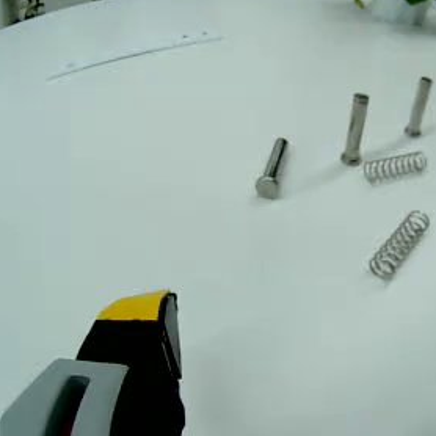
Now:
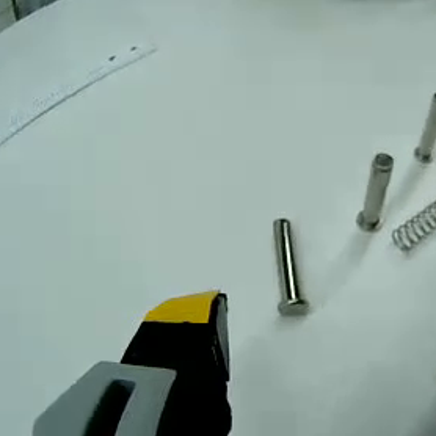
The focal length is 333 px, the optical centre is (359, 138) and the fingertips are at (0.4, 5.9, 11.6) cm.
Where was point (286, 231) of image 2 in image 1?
[282, 145]
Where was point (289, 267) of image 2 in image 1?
[274, 161]
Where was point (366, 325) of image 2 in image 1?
[321, 218]
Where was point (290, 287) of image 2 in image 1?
[270, 171]
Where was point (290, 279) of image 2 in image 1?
[272, 167]
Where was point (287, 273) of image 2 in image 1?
[273, 166]
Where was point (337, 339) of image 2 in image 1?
[296, 225]
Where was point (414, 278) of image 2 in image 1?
[372, 199]
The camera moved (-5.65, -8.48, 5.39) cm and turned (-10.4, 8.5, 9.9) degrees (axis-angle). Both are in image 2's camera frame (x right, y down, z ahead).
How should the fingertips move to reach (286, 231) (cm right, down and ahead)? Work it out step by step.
In image 1: (282, 145)
Lens distortion: small
Corrected for the turn = (282, 145) rotated by (10.4, -8.5, -9.9) degrees = (224, 102)
Disparity in y = 102 - 231 = -129 px
Pixels from centre = 102 - 138 = -36 px
Depth = (focal length * move down - pixels from centre * move ahead) / disparity = (333 * (-8.48) - (-36) * 5.39) / (-129) = (-2823.84 - (-194.04)) / (-129) = -2629.8 / (-129) = 20.4 cm
Right of the camera ≈ -4.7 cm
Down from the camera ≈ 6.0 cm
Offset = (right, down, depth) - fingertips = (-4.7, 6.0, 20.4) - (0.4, 5.9, 11.6) = (-5.1, 0.1, 8.8) cm
Between the fingers? no
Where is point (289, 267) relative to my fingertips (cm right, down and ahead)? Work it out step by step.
In image 1: (274, 161)
Lens distortion: large, but it has little effect on this depth
Corrected for the turn = (274, 161) rotated by (10.4, -8.5, -9.9) degrees = (219, 120)
Disparity in y = 120 - 267 = -147 px
Pixels from centre = 120 - 138 = -18 px
Depth = (focal length * move down - pixels from centre * move ahead) / disparity = (333 * (-8.48) - (-18) * 5.39) / (-147) = (-2823.84 - (-97.02)) / (-147) = -2726.82 / (-147) = 18.5 cm
Right of the camera ≈ -4.2 cm
Down from the camera ≈ 7.7 cm
Offset = (right, down, depth) - fingertips = (-4.2, 7.7, 18.5) - (0.4, 5.9, 11.6) = (-4.6, 1.8, 6.9) cm
Between the fingers? no
